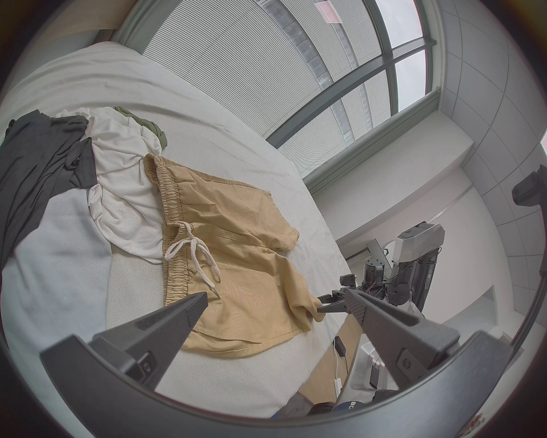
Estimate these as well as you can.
**Question:** Depth estimate for pixel (245,284), please. I need it in inches.
**Answer:** 11.3

**Question:** distance from camera to pixel (342,179), in inches?
**Answer:** 81.4

**Question:** If I'm looking through this camera, how far away is pixel (171,165), in inches?
**Answer:** 9.3

**Question:** distance camera pixel (263,332)
I need it in inches.
**Answer:** 9.6

**Question:** Please report the distance between the lens and pixel (366,154). I need it in inches.
**Answer:** 70.7

**Question:** What depth would a depth sensor at the camera report for pixel (307,187), in inches?
**Answer:** 81.8

**Question:** camera to pixel (270,350) distance pls
I need it in inches.
**Answer:** 9.0

